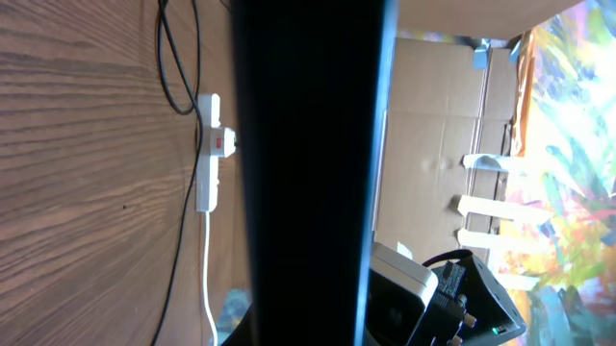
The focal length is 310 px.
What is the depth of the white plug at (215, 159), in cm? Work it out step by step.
Physical size ≈ 20.3 cm
Edge pixels: (214, 209), (217, 95)
Size in the image = √((217 − 214)² + (209 − 95)²) = 114 px
Depth = focal length × physical size ÷ size in the image = 310 × 20.3 ÷ 114 = 55.2 cm
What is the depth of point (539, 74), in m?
0.96
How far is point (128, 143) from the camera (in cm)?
30.1
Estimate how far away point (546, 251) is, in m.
1.07
